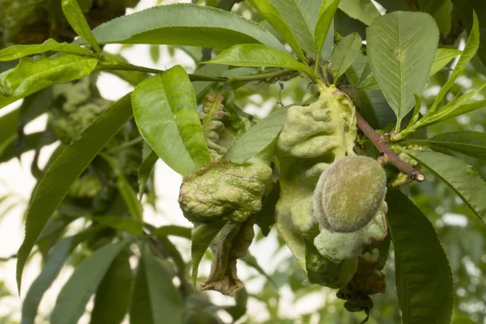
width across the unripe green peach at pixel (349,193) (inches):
1.4
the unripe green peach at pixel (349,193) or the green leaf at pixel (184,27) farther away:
green leaf
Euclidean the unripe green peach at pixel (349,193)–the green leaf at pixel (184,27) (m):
0.138
